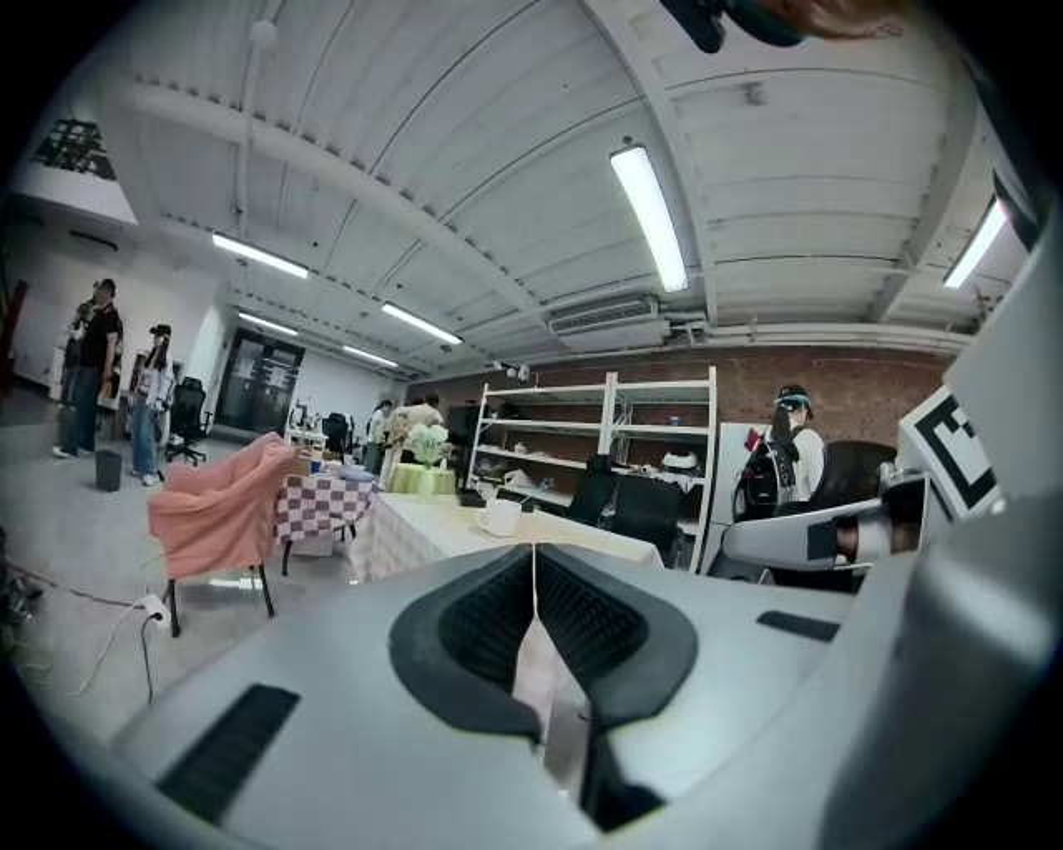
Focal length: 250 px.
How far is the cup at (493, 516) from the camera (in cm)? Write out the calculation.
Real size ≈ 10.8 cm
Edge pixels: (477, 513), (516, 521)
Size in the image = √((516 - 477)² + (521 - 513)²) = 40 px
Depth = focal length · real size / size in the image = 250 · 10.8 / 40 = 67.5 cm
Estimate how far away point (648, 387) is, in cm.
227.5
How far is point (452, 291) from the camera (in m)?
2.900
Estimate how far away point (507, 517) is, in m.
0.646
